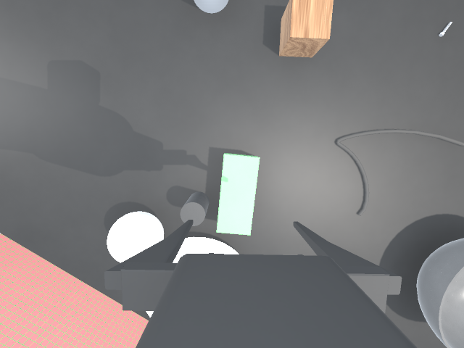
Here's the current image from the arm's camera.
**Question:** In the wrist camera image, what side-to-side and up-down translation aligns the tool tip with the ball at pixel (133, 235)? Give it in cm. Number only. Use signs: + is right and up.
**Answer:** -12.3, -4.1

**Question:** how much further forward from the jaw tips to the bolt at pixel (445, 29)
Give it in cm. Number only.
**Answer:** 13.2

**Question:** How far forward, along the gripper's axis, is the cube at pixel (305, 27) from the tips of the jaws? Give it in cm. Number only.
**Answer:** 8.5

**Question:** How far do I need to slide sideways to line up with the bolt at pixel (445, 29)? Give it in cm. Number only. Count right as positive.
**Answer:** 27.7

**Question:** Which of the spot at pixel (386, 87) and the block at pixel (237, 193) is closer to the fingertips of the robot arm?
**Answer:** block at pixel (237, 193)

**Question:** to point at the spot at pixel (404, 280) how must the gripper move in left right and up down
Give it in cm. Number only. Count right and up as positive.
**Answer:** 27.1, -15.3

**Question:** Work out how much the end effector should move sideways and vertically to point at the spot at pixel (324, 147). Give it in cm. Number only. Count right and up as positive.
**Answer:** 12.5, 6.2

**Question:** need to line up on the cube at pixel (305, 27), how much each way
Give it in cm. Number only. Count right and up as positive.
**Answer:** 7.3, 19.2

